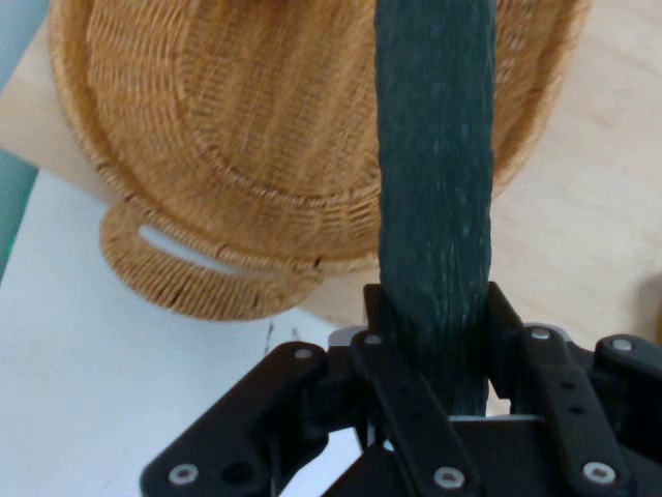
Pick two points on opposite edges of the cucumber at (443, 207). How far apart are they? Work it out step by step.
Physical size ~ 3.0 cm
Endpoints: (381, 207), (489, 207)
Size in pixels = 489 - 381 = 108 px
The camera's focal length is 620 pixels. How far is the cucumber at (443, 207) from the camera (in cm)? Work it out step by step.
Distance from the camera = focal length * physical size / size in pixels = 620 * 3.0 / 108 = 17.2 cm
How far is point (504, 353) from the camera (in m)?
0.156
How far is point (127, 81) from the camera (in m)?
0.379
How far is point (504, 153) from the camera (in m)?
0.318
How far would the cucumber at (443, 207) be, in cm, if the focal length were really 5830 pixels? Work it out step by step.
Distance from the camera = focal length * physical size / size in pixels = 5830 * 3.0 / 108 = 161.9 cm
